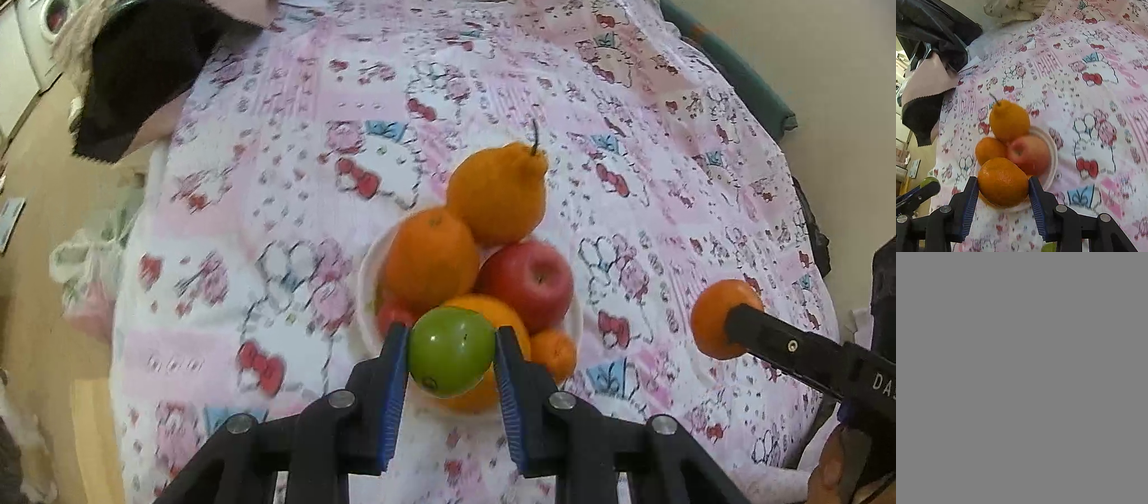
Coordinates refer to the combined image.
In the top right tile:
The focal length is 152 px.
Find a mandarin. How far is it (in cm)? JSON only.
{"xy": [1003, 180], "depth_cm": 10.5}
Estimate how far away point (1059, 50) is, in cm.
40.2
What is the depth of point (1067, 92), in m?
0.333
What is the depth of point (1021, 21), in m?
0.786
